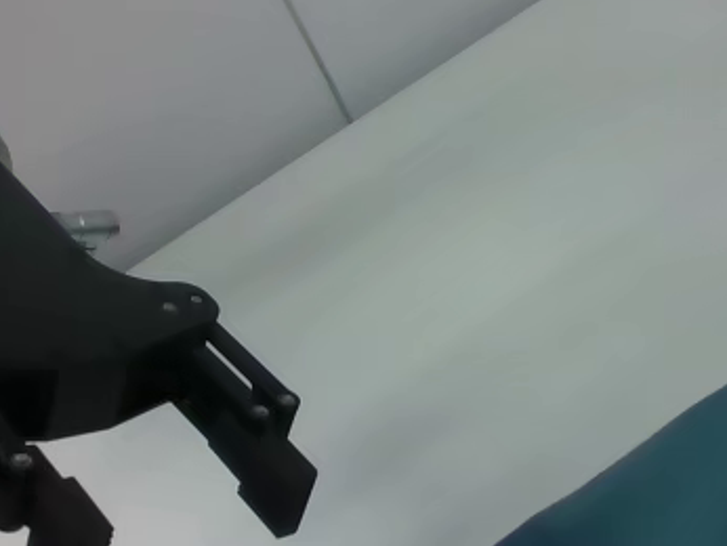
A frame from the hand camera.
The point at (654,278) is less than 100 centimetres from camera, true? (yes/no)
yes
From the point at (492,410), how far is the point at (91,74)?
39.5 centimetres
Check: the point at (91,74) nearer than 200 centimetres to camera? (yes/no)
yes
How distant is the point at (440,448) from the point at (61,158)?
39.3 centimetres
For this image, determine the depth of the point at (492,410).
50.0 centimetres
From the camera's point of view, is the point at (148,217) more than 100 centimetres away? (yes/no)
no
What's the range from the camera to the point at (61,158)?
79.3 centimetres
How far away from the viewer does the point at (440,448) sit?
49.5 centimetres
